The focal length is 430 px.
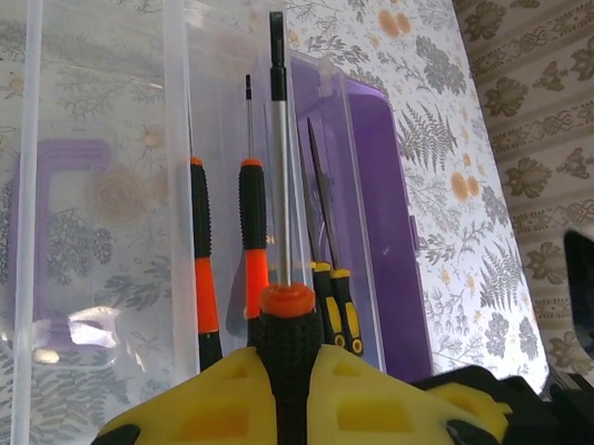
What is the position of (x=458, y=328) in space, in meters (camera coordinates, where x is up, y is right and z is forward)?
(-0.127, 0.194, 0.524)

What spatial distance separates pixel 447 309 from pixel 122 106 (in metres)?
0.41

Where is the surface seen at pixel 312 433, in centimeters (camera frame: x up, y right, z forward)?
(-3.1, 0.2, 6.4)

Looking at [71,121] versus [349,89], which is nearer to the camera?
[71,121]

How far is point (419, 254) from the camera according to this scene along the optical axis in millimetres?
504

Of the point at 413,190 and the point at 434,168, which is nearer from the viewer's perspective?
the point at 413,190

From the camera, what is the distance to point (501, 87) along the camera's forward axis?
733mm

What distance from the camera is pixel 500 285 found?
24.21 inches

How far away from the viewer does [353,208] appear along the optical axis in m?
0.30

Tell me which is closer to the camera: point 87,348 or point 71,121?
point 87,348

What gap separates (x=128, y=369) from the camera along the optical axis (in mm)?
271

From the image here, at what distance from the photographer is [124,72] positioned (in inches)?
12.24

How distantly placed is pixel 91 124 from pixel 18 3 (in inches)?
3.46

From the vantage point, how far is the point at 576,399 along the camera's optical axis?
13.5 centimetres

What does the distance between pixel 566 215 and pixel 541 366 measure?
0.758 feet

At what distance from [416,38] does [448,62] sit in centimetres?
8.2

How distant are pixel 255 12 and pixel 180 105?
7.7 cm

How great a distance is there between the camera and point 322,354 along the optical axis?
0.09 metres

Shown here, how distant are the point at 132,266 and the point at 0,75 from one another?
0.14 meters

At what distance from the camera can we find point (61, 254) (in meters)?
0.26

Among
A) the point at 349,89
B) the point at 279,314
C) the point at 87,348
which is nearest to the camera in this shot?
the point at 279,314

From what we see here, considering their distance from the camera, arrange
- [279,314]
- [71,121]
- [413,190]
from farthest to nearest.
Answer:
[413,190]
[71,121]
[279,314]

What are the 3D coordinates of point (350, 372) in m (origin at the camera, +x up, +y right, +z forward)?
(-0.028, 0.010, 0.081)
